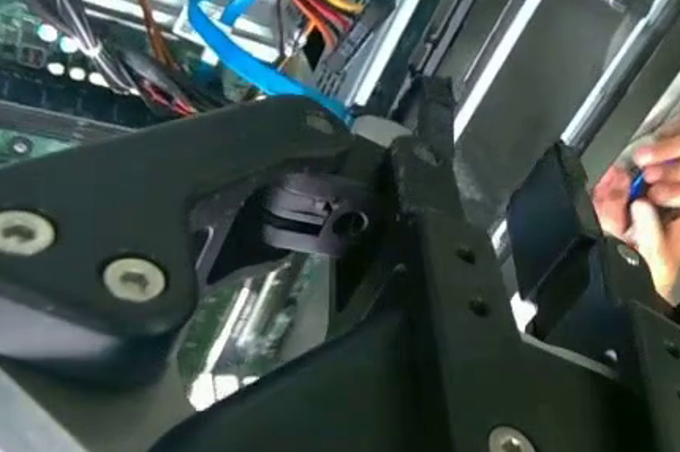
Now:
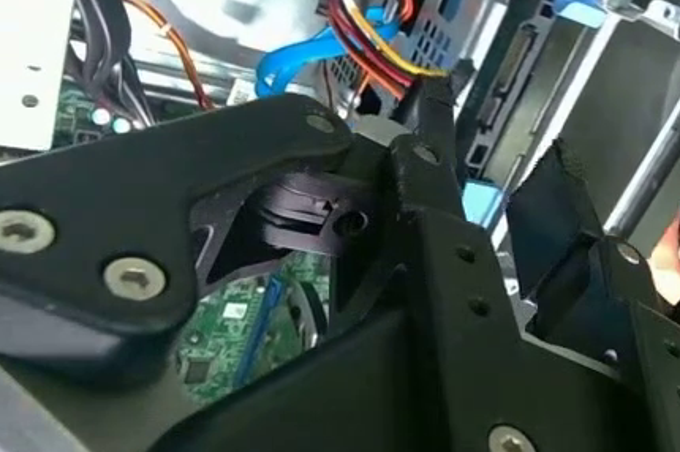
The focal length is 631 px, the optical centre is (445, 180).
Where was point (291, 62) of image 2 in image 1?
out of view
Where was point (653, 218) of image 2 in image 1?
hidden
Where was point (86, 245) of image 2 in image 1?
on the gripper
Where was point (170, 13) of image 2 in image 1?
out of view
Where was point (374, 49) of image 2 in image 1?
out of view
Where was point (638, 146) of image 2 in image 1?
[568, 107]
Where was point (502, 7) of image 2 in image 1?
out of view
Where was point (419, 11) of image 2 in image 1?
out of view
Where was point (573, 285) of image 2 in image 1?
on the gripper
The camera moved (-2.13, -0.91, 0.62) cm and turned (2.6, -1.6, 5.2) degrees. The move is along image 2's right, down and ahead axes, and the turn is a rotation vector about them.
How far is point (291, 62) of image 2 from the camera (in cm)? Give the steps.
In image 1: out of view, so can't triangulate
Estimated depth ≈ 21.2 cm
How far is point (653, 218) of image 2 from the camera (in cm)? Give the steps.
In image 1: hidden, so can't triangulate
Estimated depth ≈ 24.9 cm
